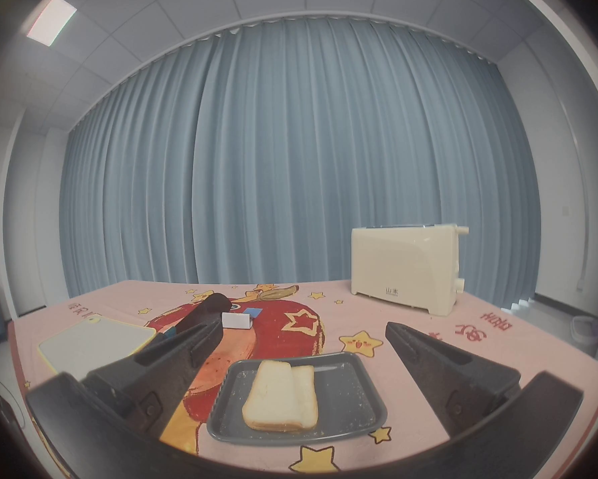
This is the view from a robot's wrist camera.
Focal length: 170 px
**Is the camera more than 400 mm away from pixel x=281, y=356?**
no

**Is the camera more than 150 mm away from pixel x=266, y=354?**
yes

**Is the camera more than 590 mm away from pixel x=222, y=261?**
yes

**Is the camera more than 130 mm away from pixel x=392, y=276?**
yes

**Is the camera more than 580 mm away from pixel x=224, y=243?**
yes

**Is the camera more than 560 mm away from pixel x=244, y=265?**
yes

